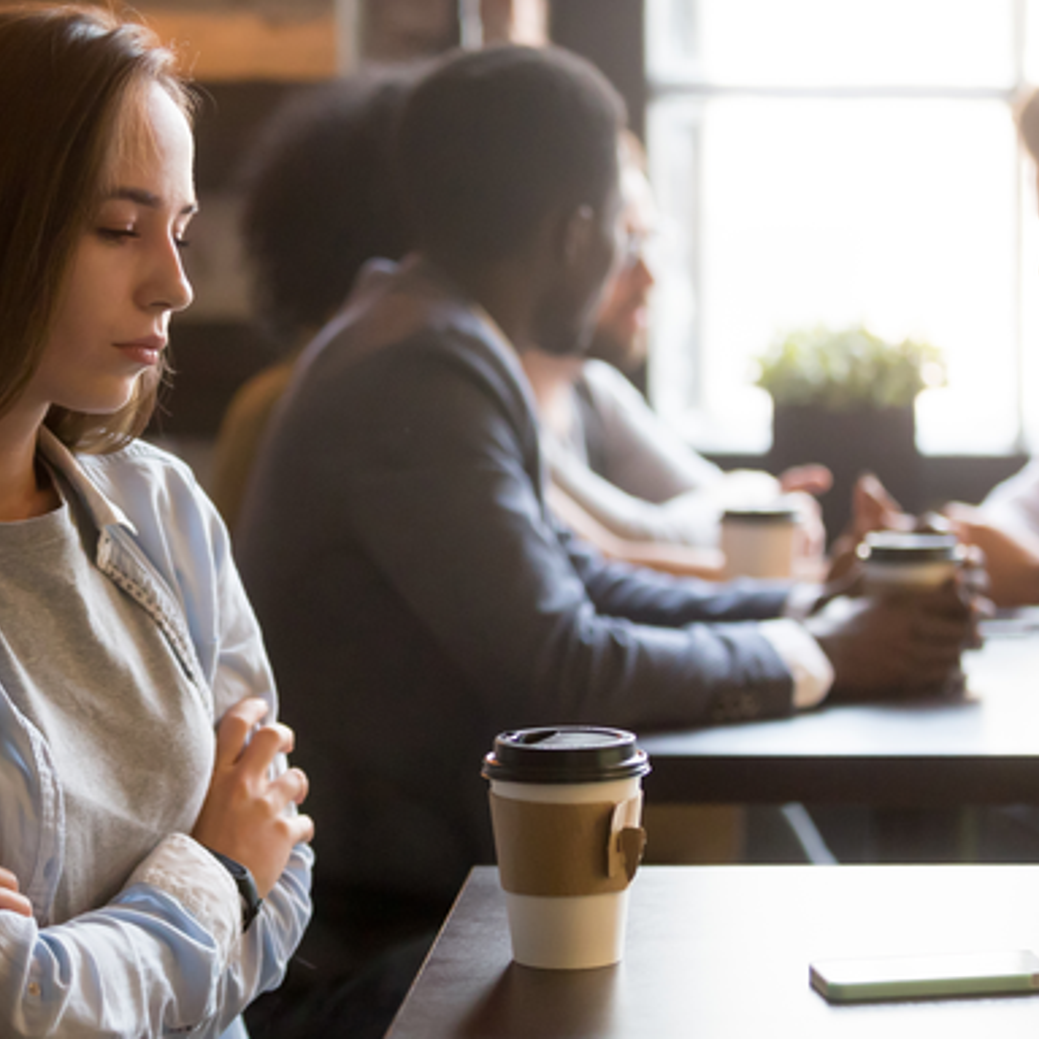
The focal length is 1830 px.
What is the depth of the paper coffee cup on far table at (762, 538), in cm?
243.4
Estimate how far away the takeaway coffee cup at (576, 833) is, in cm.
108.9
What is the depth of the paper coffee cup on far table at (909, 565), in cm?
188.6
